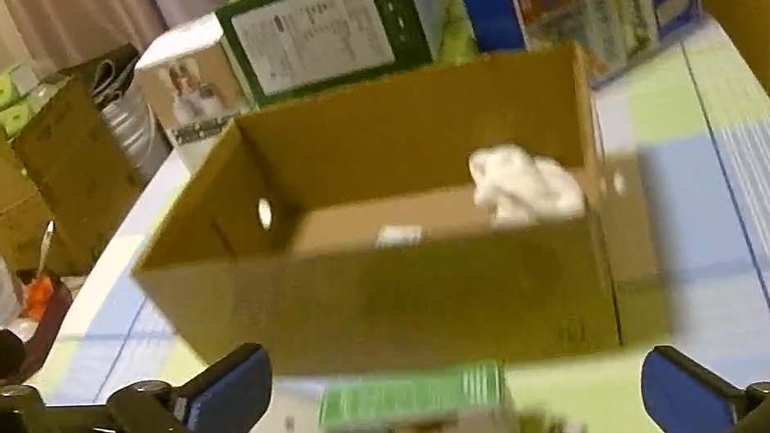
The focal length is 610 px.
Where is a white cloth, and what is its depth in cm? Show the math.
Location: (524, 187)
Endpoints: (475, 191), (572, 176)
Size in the image = sqrt((572 - 475)^2 + (191 - 176)^2) = 98 px
Physical size: about 8.5 cm
Distance = focal length * physical size / size in the image = 610 * 8.5 / 98 = 52.9 cm
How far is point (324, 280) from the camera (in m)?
0.373
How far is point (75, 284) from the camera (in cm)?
120.4
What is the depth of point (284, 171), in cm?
60.0
